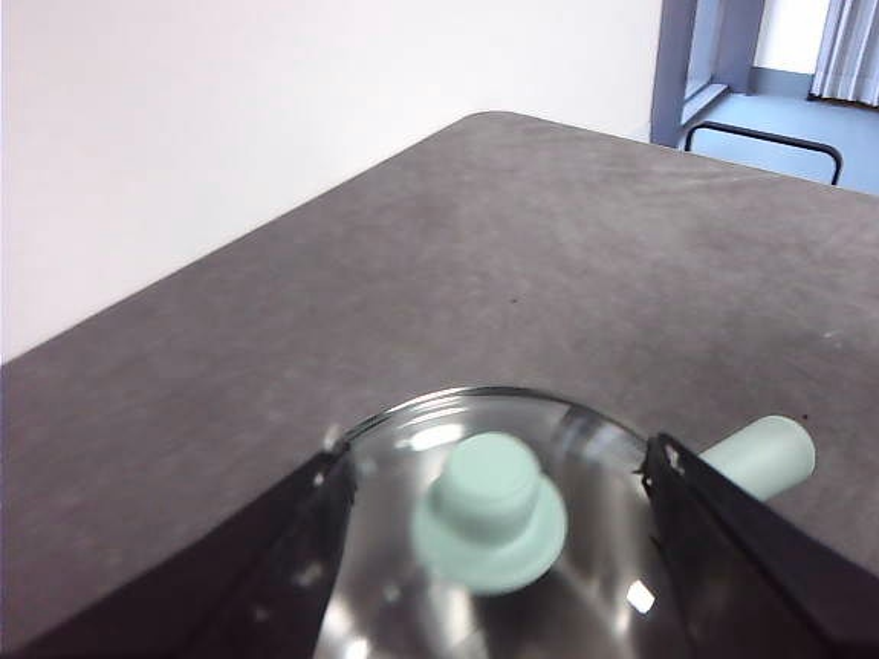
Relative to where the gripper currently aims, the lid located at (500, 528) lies 0.001m left and 0.070m down.
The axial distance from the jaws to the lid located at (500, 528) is 0.068m.
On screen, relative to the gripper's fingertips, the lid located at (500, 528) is lower.
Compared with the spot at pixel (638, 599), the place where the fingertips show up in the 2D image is higher.
